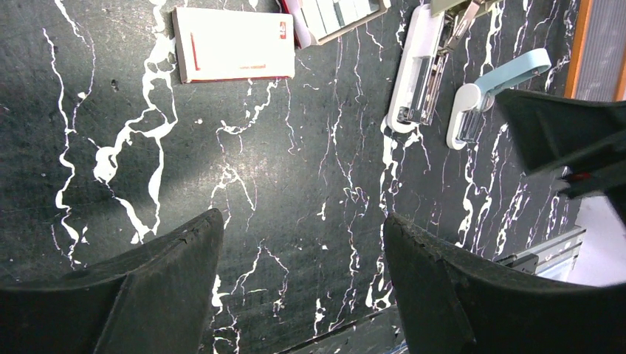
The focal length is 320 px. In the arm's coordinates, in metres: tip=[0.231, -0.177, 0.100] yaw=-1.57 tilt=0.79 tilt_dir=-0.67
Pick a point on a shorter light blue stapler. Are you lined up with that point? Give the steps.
Shorter light blue stapler: pixel (475, 96)
Where the gripper would land if lowered straight down: (236, 175)
Gap right in the picture ≈ 0.232 m
Gap up in the picture ≈ 0.052 m
Picture right, in the arm's axes = (cos(yaw), sin(yaw)) = (cos(-1.57), sin(-1.57)) = (0.001, -1.000)
Picture up, in the arm's axes = (-sin(yaw), cos(yaw)) = (1.000, 0.001)
Move = gap right * picture right + gap up * picture up = 0.232 * (0.001, -1.000) + 0.052 * (1.000, 0.001) = (0.052, -0.232) m
New position = tip + move = (0.231, -0.177) + (0.052, -0.232) = (0.283, -0.409) m
Distance to move = sqrt(0.052^2 + (-0.232)^2) = 0.238 m
Lined up (within 0.02 m)? 0.238 >= 0.02, so no
